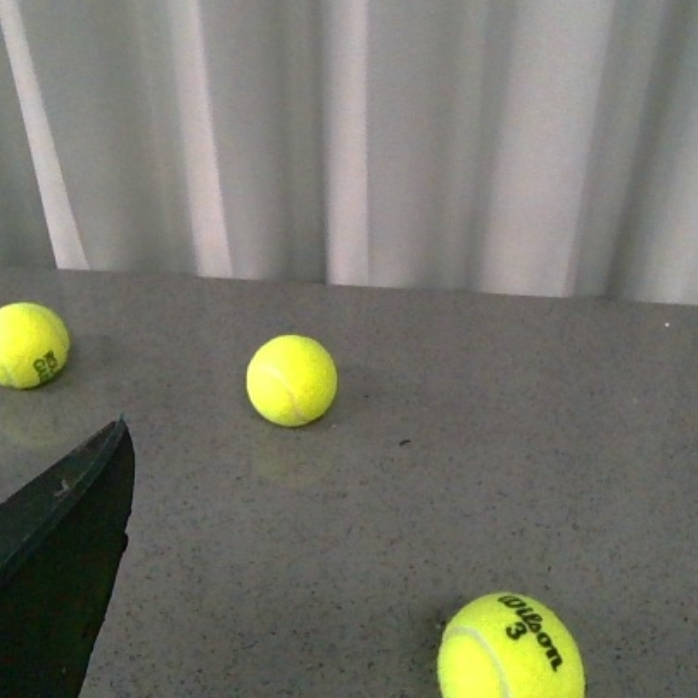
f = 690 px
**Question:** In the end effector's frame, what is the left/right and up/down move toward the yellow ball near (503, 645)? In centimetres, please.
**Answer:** Approximately 5.9cm to the right and 21.9cm down.

